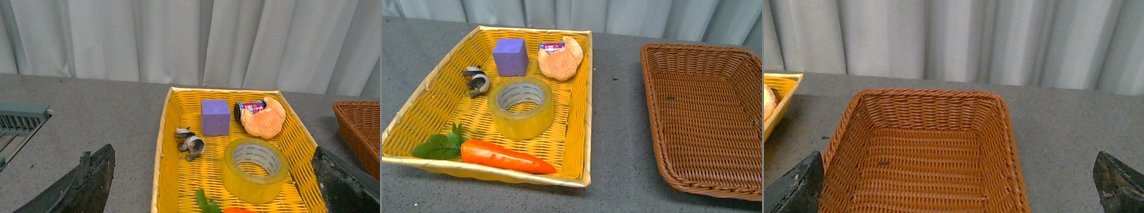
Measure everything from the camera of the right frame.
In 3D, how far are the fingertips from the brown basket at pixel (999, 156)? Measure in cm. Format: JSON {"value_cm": 35.0}
